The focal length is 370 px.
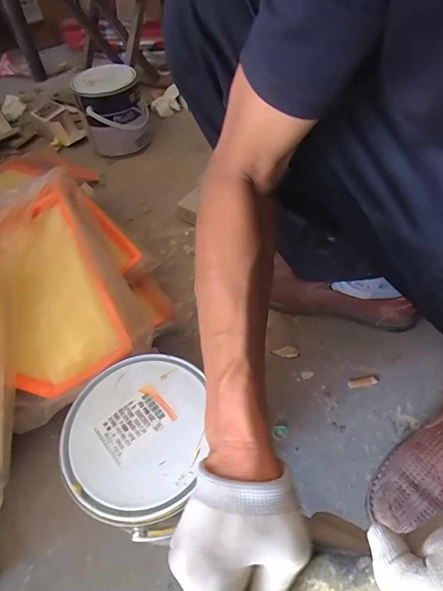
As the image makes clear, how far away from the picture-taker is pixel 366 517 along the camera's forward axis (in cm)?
42.6

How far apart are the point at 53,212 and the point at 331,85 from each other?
41.6cm

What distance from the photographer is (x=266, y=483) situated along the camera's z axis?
10.06 inches

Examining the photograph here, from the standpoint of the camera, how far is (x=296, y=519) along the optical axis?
0.249m

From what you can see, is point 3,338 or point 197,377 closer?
point 197,377

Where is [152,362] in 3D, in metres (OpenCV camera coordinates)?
(-0.073, 0.071, 0.397)

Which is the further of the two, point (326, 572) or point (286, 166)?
point (286, 166)

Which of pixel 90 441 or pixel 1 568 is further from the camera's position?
pixel 1 568

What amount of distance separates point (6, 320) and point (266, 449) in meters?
0.357

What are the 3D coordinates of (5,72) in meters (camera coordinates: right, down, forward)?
(-0.759, -0.786, 1.315)

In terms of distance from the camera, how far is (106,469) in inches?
13.17

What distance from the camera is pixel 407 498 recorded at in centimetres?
40.9

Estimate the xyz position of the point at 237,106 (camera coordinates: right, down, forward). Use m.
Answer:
(0.013, -0.159, 0.313)

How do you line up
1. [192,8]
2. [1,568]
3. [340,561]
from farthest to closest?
[1,568], [192,8], [340,561]

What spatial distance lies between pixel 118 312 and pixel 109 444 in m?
0.157

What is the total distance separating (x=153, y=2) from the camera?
113.6 centimetres

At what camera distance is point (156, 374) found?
388mm

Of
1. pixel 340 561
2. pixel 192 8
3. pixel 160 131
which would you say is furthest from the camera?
pixel 160 131

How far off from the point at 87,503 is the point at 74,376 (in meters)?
0.174

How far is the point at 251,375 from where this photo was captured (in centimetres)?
28.7

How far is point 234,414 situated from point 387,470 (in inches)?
10.73

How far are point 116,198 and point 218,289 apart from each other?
0.634 m

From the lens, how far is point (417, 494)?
408 mm
